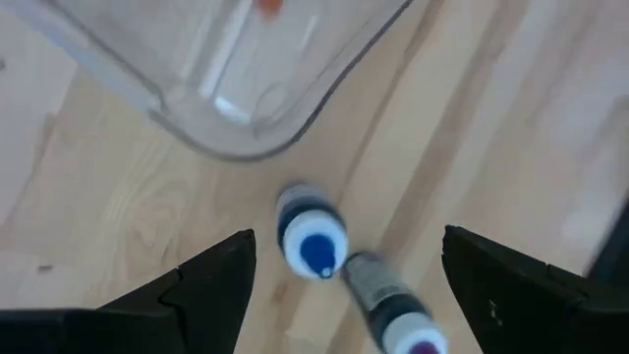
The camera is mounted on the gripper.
Along the gripper's pointing direction, the blue-tipped bottle @ [311, 225] lies ahead of the fingertips by 0.029 meters.
The horizontal offset in the image from the tool tip to the blue-tipped bottle @ [311, 225] is 0.013 meters to the left.
